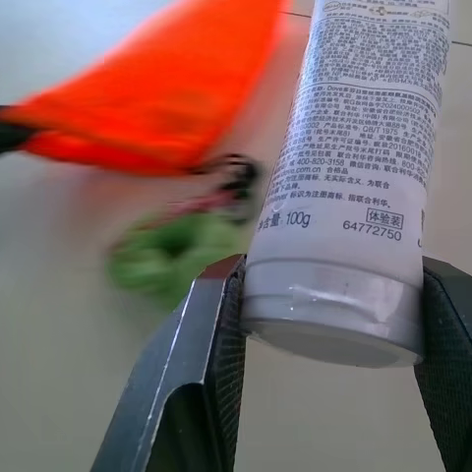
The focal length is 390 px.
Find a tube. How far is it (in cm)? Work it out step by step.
Pixel: (367, 148)
Opposite edges: (273, 172), (426, 185)
Apparent span = √((426 - 273)² + (185 - 172)²) = 154 px
Real span ≈ 3.6 cm
Distance from the camera = focal length × real span / apparent span = 390 × 3.6 / 154 = 9.1 cm
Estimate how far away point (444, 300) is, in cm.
7.0
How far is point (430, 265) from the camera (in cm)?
8.4
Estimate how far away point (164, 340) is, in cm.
6.3
